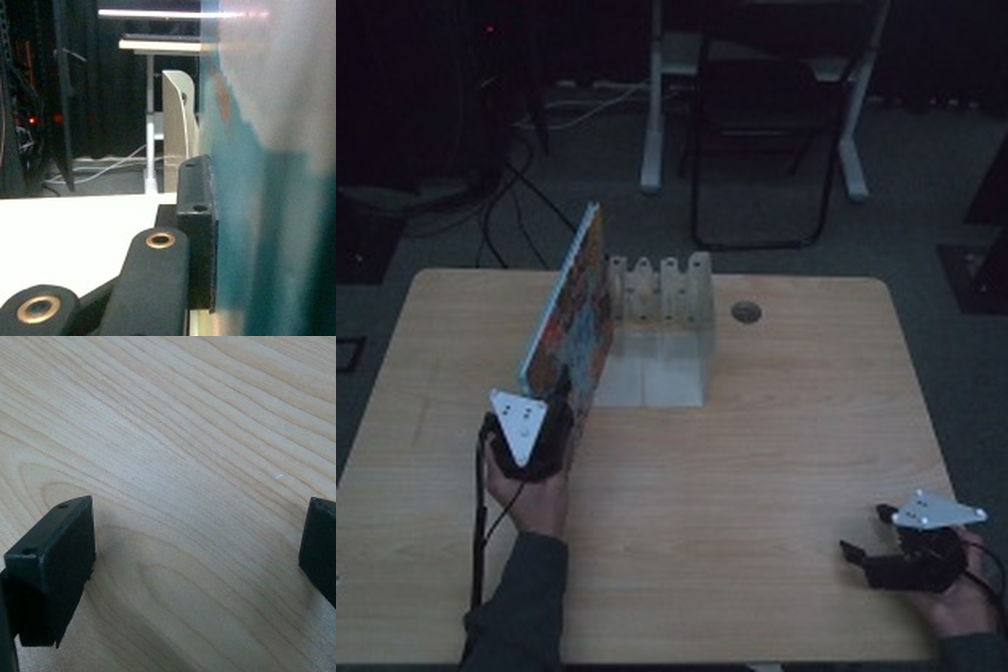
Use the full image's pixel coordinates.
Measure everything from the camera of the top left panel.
sensor-to-point [13, 179] distance (m): 1.40
distance from camera to point [36, 203] (m): 0.43
range to point [37, 77] (m): 1.83
